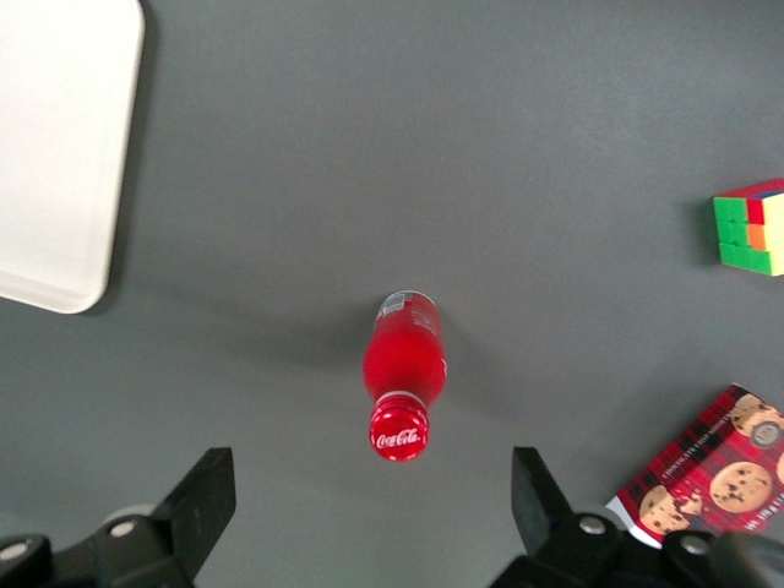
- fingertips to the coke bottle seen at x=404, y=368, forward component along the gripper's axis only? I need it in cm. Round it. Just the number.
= 11
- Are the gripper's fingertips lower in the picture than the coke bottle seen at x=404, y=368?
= yes
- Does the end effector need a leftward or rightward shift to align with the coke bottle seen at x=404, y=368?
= right
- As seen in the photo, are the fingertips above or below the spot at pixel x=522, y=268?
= below
